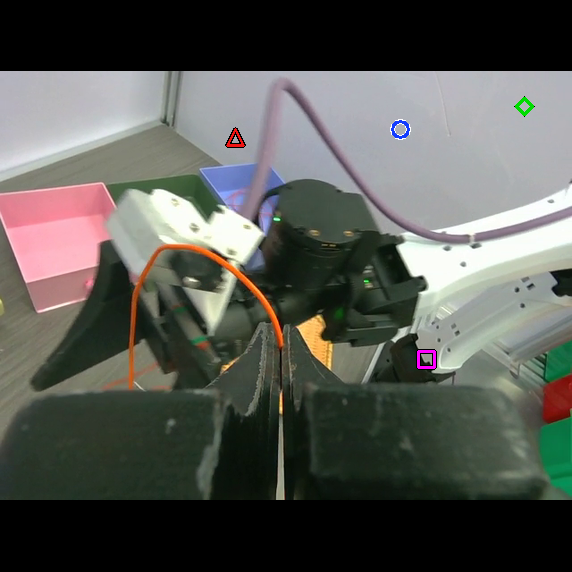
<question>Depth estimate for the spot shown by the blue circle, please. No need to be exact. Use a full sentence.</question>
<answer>The camera's distance to the spot shown by the blue circle comes out to 65 centimeters.</answer>
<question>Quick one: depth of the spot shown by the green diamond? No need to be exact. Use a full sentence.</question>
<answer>The spot shown by the green diamond has a depth from the camera of 55 centimeters.</answer>
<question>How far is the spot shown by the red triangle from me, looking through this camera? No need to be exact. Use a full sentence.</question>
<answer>The distance between the lens and the spot shown by the red triangle is 84 centimeters.</answer>
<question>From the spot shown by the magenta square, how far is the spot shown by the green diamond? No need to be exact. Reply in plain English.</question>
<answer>Straight-line distance, the spot shown by the magenta square to the spot shown by the green diamond: 43 centimeters.</answer>
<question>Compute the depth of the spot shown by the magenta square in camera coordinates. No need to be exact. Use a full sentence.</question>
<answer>From the lens, the spot shown by the magenta square is about 50 centimeters away.</answer>
